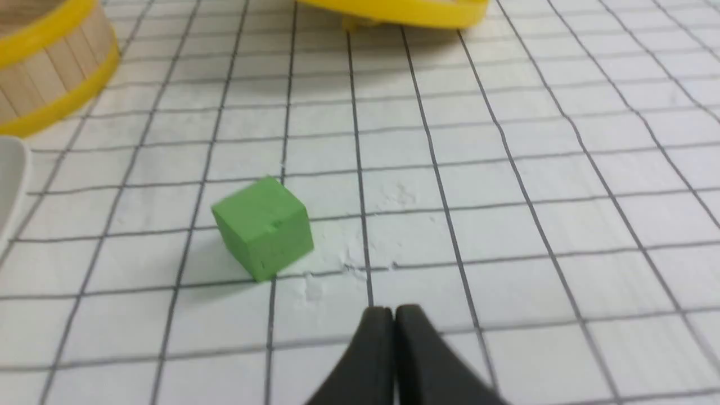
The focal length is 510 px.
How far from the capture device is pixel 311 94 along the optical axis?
358 millimetres

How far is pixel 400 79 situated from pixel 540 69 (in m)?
0.102

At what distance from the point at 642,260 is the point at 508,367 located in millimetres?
92

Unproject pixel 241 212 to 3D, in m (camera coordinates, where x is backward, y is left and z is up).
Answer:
(-0.231, 0.054, -0.003)

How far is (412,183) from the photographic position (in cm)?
28.9

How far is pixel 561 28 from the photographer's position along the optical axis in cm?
41.2

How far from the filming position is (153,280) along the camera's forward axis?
0.247m

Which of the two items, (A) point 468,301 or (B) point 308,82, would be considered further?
(B) point 308,82

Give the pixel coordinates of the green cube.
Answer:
(263, 228)

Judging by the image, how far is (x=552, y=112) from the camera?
0.332 m

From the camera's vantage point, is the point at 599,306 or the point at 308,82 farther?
the point at 308,82

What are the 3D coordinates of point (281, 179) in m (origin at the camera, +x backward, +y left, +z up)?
(-0.296, 0.046, 0.016)

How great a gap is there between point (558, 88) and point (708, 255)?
6.04 inches

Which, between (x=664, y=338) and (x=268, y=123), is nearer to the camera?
(x=664, y=338)

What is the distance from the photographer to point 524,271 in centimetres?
24.2

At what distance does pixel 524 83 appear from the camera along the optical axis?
35.8 centimetres

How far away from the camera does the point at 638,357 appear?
0.685 feet

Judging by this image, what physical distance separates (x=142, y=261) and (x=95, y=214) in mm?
50
